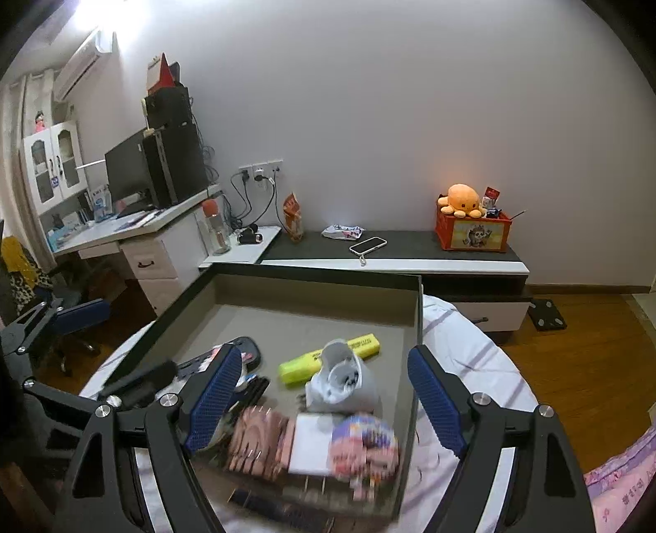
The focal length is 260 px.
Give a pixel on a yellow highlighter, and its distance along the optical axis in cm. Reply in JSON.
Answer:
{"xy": [298, 370], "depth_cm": 21.9}

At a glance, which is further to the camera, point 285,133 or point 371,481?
point 285,133

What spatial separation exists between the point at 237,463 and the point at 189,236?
1082 mm

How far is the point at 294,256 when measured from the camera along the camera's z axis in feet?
3.612

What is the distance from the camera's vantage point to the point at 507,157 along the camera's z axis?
3.039 ft

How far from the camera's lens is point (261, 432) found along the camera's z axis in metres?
0.146

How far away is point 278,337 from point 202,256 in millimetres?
993

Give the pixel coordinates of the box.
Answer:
(416, 329)

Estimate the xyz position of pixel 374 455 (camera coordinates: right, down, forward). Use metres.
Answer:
(0.030, 0.119, 0.128)

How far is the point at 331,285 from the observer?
0.965 feet

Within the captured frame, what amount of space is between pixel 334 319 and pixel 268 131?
3.552 feet

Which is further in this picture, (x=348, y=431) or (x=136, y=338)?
(x=136, y=338)

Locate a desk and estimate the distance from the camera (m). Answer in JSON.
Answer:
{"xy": [133, 230], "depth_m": 0.815}

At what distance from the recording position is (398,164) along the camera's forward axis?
106.9cm

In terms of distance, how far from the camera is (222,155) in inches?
45.56

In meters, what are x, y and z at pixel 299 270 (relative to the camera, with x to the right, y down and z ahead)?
(-0.033, 0.004, 0.301)

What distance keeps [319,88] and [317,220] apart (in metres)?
0.656

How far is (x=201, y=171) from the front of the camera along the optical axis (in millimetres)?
1105

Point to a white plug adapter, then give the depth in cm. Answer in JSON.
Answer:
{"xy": [345, 381], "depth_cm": 17.8}

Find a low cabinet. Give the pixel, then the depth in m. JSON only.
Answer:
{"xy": [411, 251], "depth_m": 1.041}

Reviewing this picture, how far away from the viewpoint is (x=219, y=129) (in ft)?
3.548

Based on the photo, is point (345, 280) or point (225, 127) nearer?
point (345, 280)
